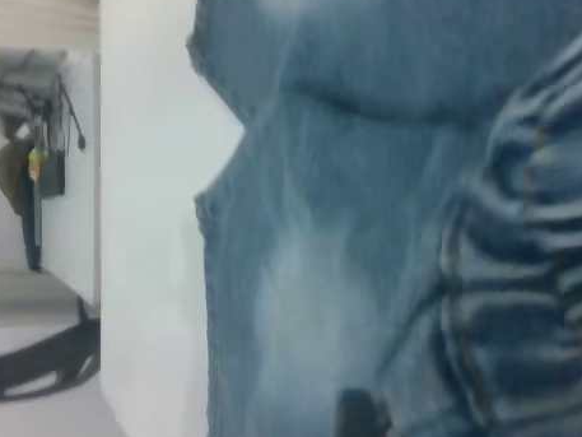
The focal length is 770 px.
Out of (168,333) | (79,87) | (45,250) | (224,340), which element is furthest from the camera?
(45,250)

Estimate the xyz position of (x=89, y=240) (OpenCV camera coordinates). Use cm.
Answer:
(-45.1, 4.9, 172.7)

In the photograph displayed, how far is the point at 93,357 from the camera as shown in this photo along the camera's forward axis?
87.14 inches

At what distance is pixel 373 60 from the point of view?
1.096ft

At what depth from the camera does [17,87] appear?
7.216 feet

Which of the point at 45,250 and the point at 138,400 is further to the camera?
the point at 45,250

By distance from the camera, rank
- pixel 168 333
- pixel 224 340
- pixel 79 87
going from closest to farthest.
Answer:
pixel 224 340, pixel 168 333, pixel 79 87

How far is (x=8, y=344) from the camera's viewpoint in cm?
279.2

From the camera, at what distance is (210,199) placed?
506mm

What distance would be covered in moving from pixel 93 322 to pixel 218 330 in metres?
1.870

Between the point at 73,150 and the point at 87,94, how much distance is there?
25.5 cm

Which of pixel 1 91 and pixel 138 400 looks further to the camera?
pixel 1 91

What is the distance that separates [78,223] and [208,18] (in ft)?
4.676

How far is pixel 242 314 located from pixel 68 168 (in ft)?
5.295

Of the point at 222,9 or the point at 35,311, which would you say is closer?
the point at 222,9

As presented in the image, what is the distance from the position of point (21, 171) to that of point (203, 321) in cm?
219.5

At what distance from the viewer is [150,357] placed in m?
0.714

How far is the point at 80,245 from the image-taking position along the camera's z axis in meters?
1.837

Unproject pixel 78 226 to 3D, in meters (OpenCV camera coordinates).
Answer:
(-0.517, 0.019, 1.874)

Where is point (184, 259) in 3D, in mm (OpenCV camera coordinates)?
(-86, 33, 621)

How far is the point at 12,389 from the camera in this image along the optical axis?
216.2 centimetres

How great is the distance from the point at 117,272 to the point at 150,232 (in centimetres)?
15.3

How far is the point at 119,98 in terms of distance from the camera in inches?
32.75
